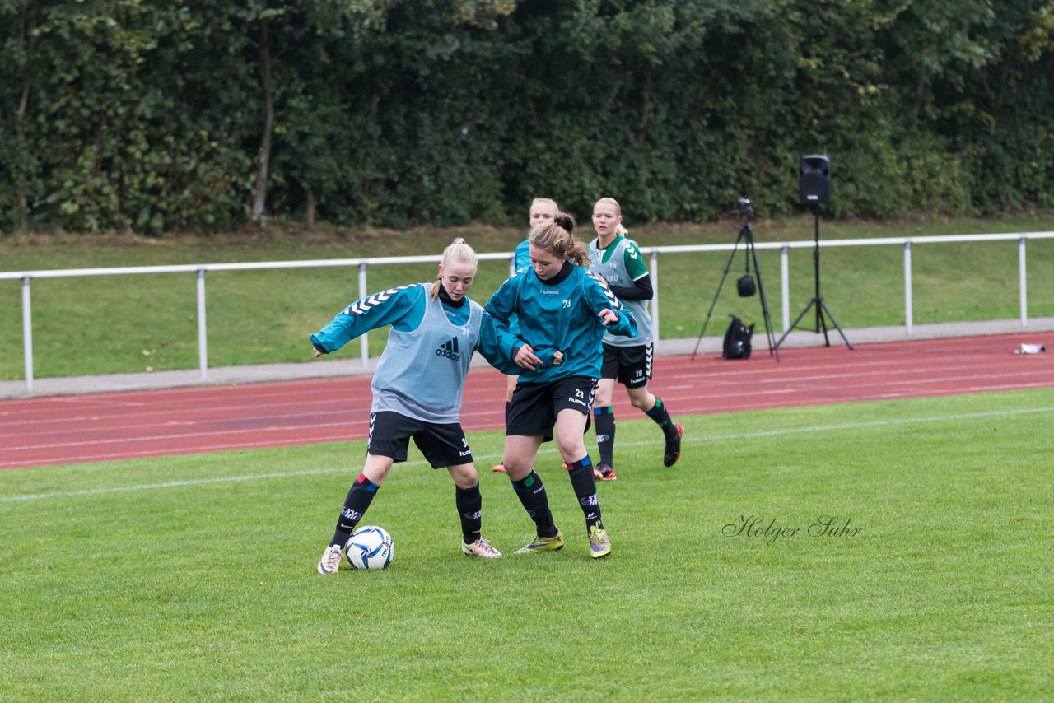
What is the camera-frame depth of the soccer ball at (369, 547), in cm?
1439.8
